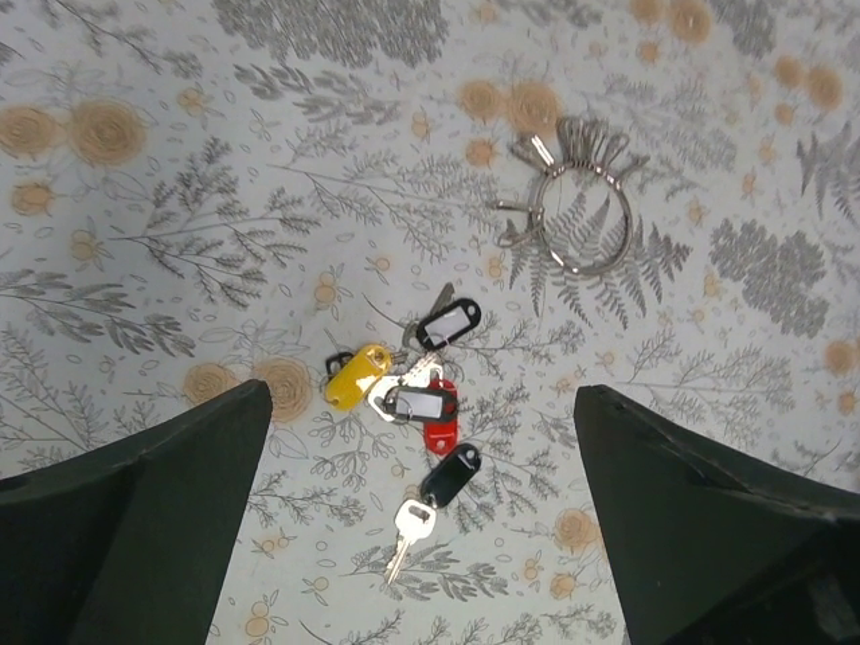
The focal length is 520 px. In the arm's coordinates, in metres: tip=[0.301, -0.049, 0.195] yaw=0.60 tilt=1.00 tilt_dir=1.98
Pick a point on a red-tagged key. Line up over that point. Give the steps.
Red-tagged key: pixel (437, 427)
Spot straight below the gripper: (344, 387)
Error right in the image: about 0.060 m
Error up in the image: about -0.025 m
Image right, in the arm's axes = (cos(yaw), sin(yaw)) = (cos(0.60), sin(0.60)) = (0.825, 0.565)
Image up, in the arm's axes = (-sin(yaw), cos(yaw)) = (-0.565, 0.825)
Move = error right * image right + error up * image up = 0.060 * (0.825, 0.565) + (-0.025) * (-0.565, 0.825) = (0.064, 0.013) m
Goal = tip + move = (0.301, -0.049) + (0.064, 0.013) = (0.365, -0.036) m
Distance to move = sqrt(0.064^2 + 0.013^2) = 0.065 m
Already lined up (within 0.02 m)? 0.065 >= 0.02, so no
